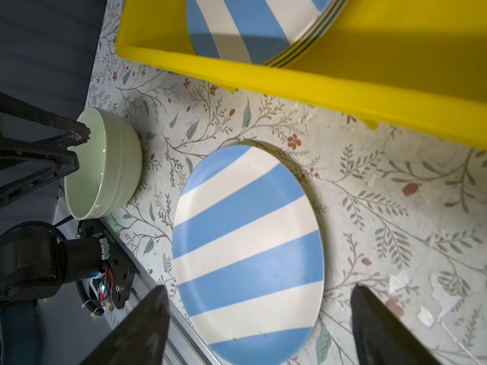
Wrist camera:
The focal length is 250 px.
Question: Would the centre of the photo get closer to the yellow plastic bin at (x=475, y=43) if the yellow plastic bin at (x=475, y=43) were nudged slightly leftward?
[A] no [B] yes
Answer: B

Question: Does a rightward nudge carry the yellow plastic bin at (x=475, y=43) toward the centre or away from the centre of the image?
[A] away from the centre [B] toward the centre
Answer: A

